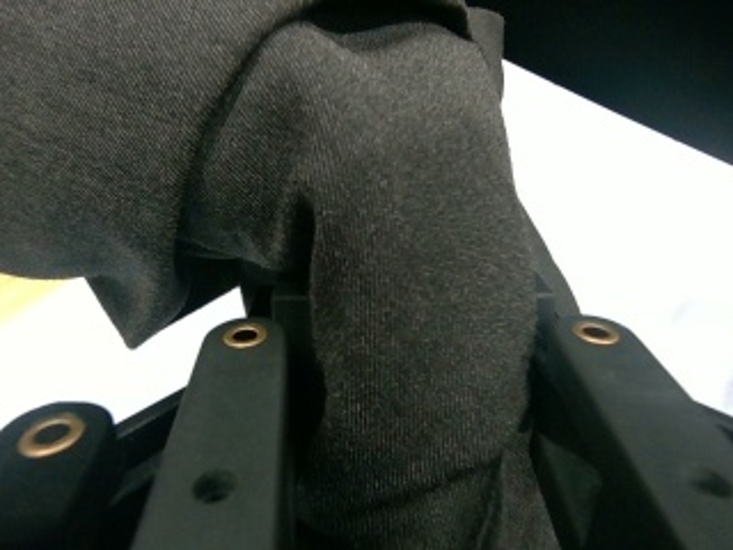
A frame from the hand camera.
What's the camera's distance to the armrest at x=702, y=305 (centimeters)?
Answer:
I don't see the armrest anywhere in the frame.
Depth to the point at x=335, y=425, please. (Unit: centimeters)
Answer:
Maybe 7.6 centimeters.
distance from camera to the point at x=484, y=445 (centimeters)?
Answer:
Its depth is about 7.7 centimeters.
Judge whether the cloth at x=406, y=299 lies more than 20 centimeters away from the camera.
Answer:
No
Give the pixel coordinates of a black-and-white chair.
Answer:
I can't see the black-and-white chair here.
